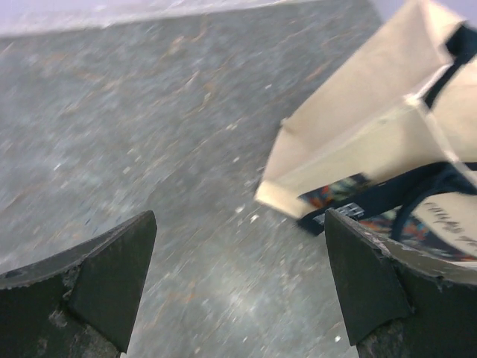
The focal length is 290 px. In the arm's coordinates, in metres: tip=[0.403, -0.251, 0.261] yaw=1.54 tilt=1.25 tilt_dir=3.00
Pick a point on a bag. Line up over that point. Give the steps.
Bag: pixel (358, 142)
Where the gripper would land: (181, 258)
Offset right in the image ≈ 0.131 m
Offset up in the image ≈ 0.088 m
Image right, in the arm's axes = (cos(yaw), sin(yaw)) = (cos(1.54), sin(1.54)) = (0.031, 1.000)
Image up, in the arm's axes = (-sin(yaw), cos(yaw)) = (-1.000, 0.031)
Move = offset right * image right + offset up * image up = 0.131 * (0.031, 1.000) + 0.088 * (-1.000, 0.031) = (-0.084, 0.134) m
Target = tip + move = (0.403, -0.251) + (-0.084, 0.134) = (0.319, -0.117) m
Length of the move = sqrt((-0.084)^2 + 0.134^2) = 0.158 m
Lined up already (within 0.02 m)? 0.158 >= 0.02, so no
